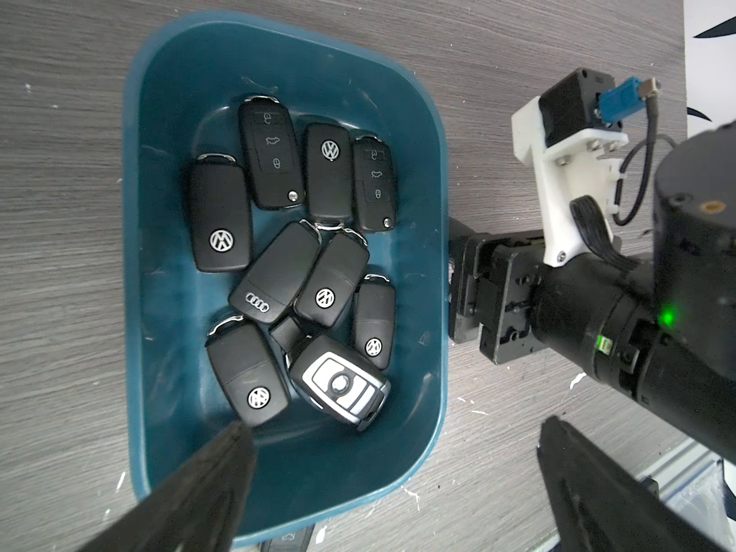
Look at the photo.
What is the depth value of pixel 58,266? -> 184 mm
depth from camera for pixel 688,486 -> 462 mm
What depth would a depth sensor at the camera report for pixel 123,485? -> 199 mm
